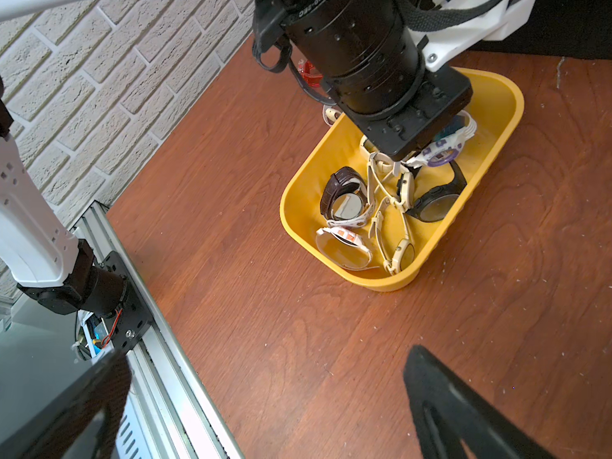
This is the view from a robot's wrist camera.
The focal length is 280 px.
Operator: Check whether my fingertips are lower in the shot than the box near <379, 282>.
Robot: Yes.
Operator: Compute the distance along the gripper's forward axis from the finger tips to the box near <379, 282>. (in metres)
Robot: ~0.125 m.
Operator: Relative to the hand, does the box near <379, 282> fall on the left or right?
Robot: Right.
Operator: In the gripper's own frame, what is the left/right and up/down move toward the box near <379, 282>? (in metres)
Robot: 0.091 m right; 0.072 m down.
